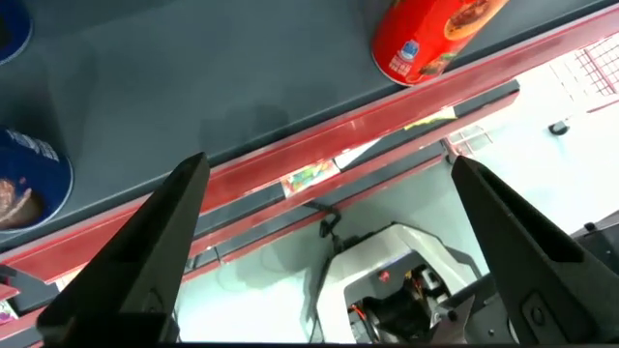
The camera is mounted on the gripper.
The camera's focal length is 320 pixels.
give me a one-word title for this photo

shelving

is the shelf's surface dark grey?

yes, it's dark grey

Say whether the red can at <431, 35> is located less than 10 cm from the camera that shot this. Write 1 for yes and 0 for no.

0

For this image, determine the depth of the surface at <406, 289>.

Around 99 cm.

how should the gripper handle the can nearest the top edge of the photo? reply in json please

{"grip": "around the sides", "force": "gentle but firm, so it doesn't dent", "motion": "lift it straight off the shelf before moving away"}

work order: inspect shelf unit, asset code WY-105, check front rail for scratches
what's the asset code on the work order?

the asset code is WY-105.

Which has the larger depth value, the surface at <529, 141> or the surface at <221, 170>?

The surface at <529, 141>.

